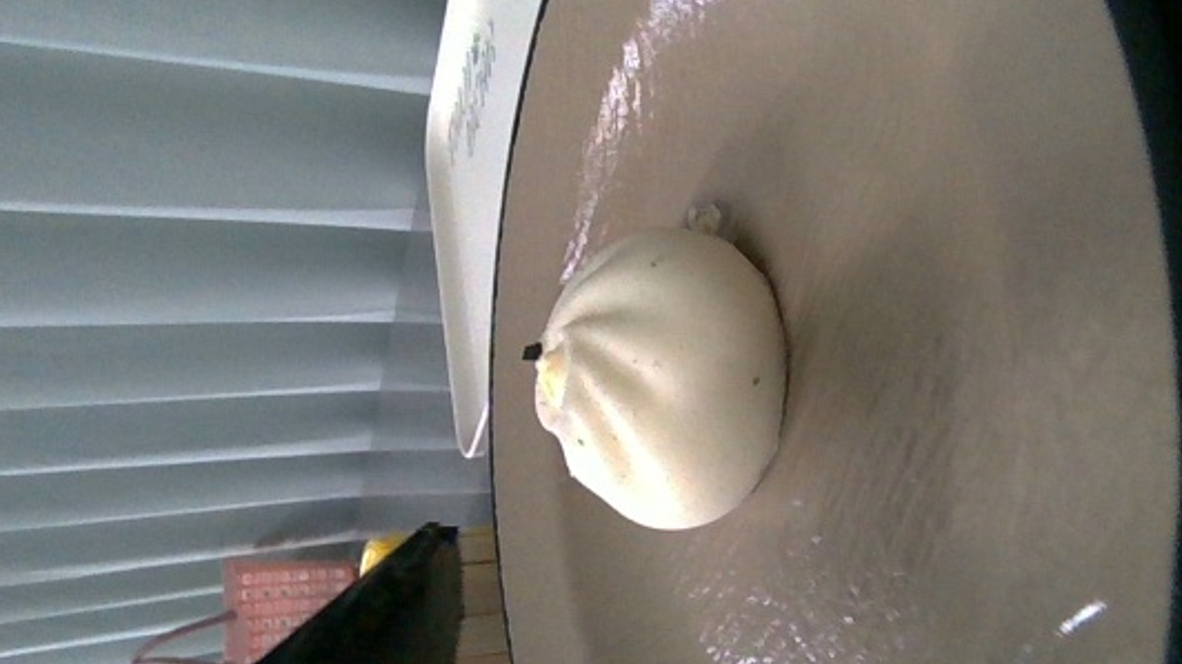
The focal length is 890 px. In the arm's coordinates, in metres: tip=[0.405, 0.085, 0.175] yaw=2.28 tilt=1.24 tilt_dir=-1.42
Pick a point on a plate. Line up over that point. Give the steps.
Plate: pixel (845, 29)
Going straight down, the gripper lands at: (963, 534)
Gap right in the image ≈ -0.026 m
Gap up in the image ≈ 0.072 m
Image right, in the arm's axes = (cos(yaw), sin(yaw)) = (cos(2.28), sin(2.28)) = (-0.651, 0.759)
Image up, in the arm's axes = (-sin(yaw), cos(yaw)) = (-0.759, -0.651)
Move = gap right · image right + gap up · image up = -0.026 · (-0.651, 0.759) + 0.072 · (-0.759, -0.651) = (-0.038, -0.067) m
New position = tip + move = (0.405, 0.085) + (-0.038, -0.067) = (0.367, 0.018) m
Distance to move = √((-0.038)² + (-0.067)²) = 0.077 m
Lined up before the move (within 0.02 m)? 0.077 ≥ 0.02, so no
